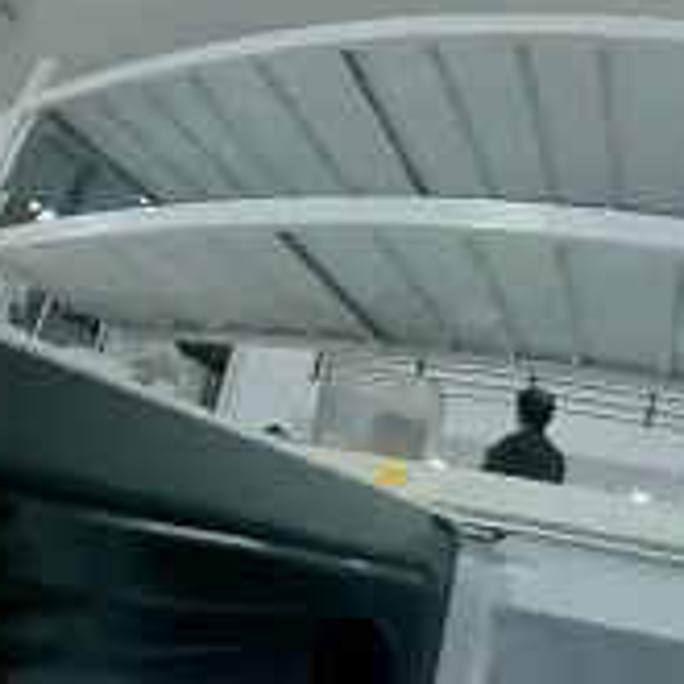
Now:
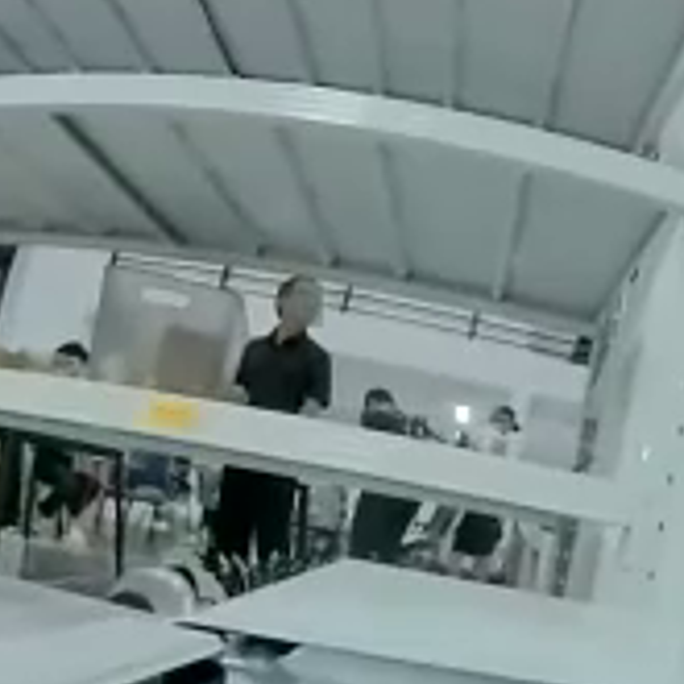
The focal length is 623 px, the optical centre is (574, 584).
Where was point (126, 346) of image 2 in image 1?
[344, 427]
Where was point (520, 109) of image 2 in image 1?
[673, 204]
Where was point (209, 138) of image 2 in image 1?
[407, 249]
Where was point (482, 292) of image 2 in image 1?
[652, 372]
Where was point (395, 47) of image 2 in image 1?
[559, 161]
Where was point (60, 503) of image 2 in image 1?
hidden
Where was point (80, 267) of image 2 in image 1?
[291, 364]
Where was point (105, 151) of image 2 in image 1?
[319, 262]
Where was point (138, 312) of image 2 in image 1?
[354, 400]
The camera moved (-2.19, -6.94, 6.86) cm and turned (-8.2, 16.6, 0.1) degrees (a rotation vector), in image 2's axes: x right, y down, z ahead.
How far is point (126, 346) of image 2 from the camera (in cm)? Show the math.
In image 1: (344, 427)
Lens distortion: too large to triangulate
Depth by eye: about 85.8 cm
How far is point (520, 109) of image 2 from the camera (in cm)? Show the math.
In image 1: (673, 204)
Lens distortion: too large to triangulate
Depth by eye: about 114.1 cm
